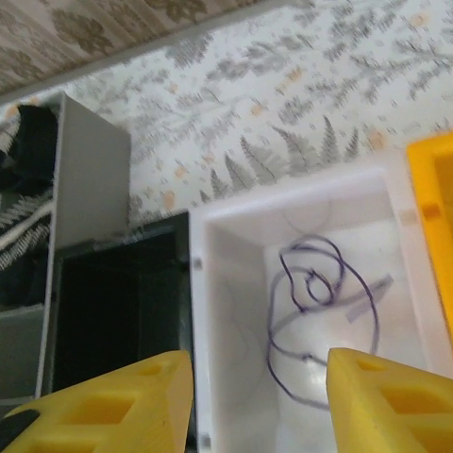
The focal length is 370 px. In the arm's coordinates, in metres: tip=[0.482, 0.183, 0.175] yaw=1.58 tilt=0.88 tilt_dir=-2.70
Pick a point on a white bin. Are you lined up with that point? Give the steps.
White bin: at (233, 283)
Spot straight below the gripper: (374, 358)
Error right in the picture: about -0.069 m
Error up in the picture: about 0.045 m
Picture right, in the arm's axes = (cos(yaw), sin(yaw)) = (cos(1.58), sin(1.58)) = (-0.009, 1.000)
Picture up, in the arm's axes = (-sin(yaw), cos(yaw)) = (-1.000, -0.009)
Move = error right * picture right + error up * picture up = -0.069 * (-0.009, 1.000) + 0.045 * (-1.000, -0.009) = (-0.044, -0.069) m
Goal = tip + move = (0.482, 0.183) + (-0.044, -0.069) = (0.438, 0.114) m
Length of the move = sqrt((-0.044)^2 + (-0.069)^2) = 0.082 m
Lined up (within 0.02 m)? 0.082 >= 0.02, so no
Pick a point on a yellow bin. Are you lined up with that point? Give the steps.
Yellow bin: at (427, 179)
Spot straight below the gripper: (374, 358)
Error right in the picture: about 0.047 m
Error up in the picture: about 0.074 m
Picture right, in the arm's axes = (cos(yaw), sin(yaw)) = (cos(1.58), sin(1.58)) = (-0.009, 1.000)
Picture up, in the arm's axes = (-sin(yaw), cos(yaw)) = (-1.000, -0.009)
Move = error right * picture right + error up * picture up = 0.047 * (-0.009, 1.000) + 0.074 * (-1.000, -0.009) = (-0.074, 0.046) m
Goal = tip + move = (0.482, 0.183) + (-0.074, 0.046) = (0.408, 0.229) m
Length of the move = sqrt((-0.074)^2 + 0.046^2) = 0.087 m
Lined up (within 0.02 m)? 0.087 >= 0.02, so no
